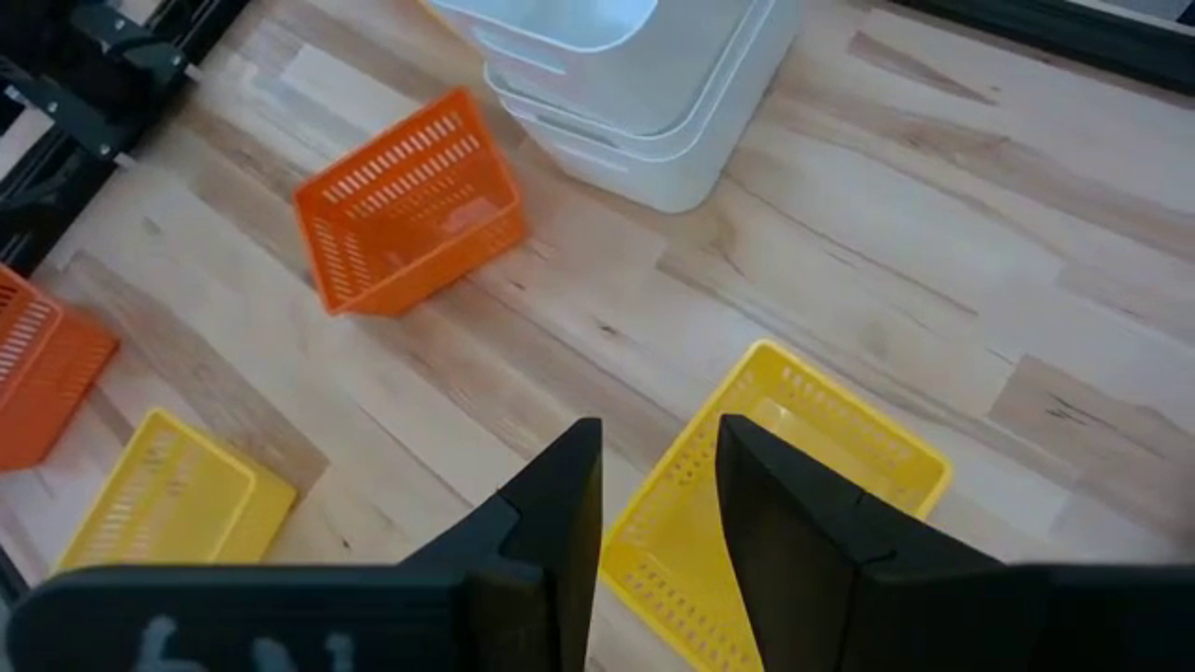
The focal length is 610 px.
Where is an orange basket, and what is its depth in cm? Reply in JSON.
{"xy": [407, 211], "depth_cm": 47.0}
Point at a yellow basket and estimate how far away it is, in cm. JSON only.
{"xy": [193, 504], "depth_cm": 46.0}
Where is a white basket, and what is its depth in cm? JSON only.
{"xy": [607, 56], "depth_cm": 28.0}
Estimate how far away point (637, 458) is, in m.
0.383
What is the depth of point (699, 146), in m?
0.358
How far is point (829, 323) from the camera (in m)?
0.374
